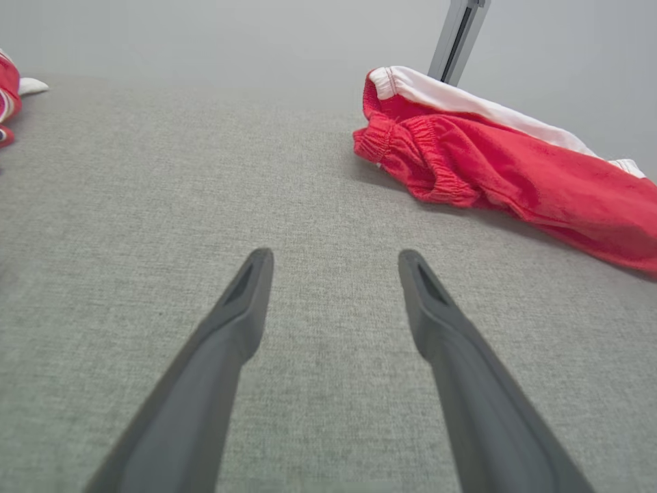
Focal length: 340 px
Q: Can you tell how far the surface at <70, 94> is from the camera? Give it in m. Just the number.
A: 0.305
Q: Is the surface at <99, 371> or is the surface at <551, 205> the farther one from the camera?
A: surface at <551, 205>
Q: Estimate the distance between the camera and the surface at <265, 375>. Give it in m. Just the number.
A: 0.141
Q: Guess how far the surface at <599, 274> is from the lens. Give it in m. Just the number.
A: 0.209
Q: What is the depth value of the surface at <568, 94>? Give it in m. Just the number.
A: 0.637
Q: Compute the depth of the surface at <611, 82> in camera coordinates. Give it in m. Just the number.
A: 0.614
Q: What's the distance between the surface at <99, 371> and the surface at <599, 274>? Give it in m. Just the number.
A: 0.281
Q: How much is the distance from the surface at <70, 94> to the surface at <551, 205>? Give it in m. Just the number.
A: 0.407
